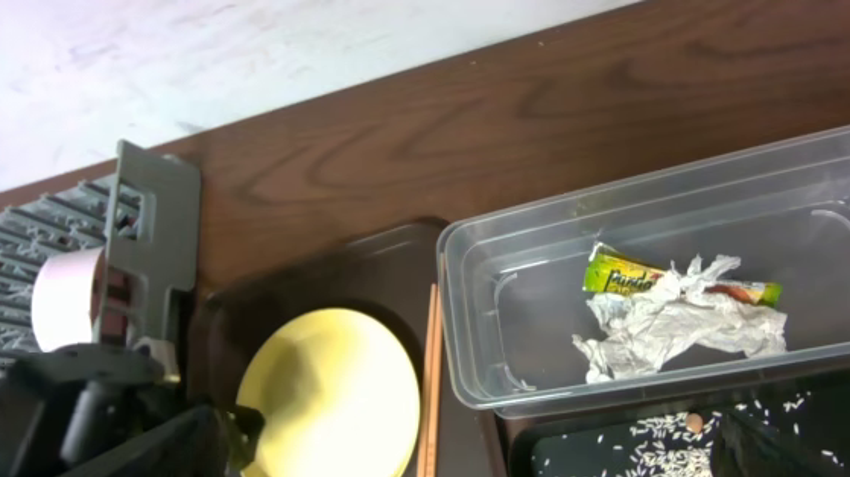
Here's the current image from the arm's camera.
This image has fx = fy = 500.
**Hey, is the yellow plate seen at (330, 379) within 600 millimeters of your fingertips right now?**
yes

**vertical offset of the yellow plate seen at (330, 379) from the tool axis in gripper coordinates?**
down by 209 millimeters

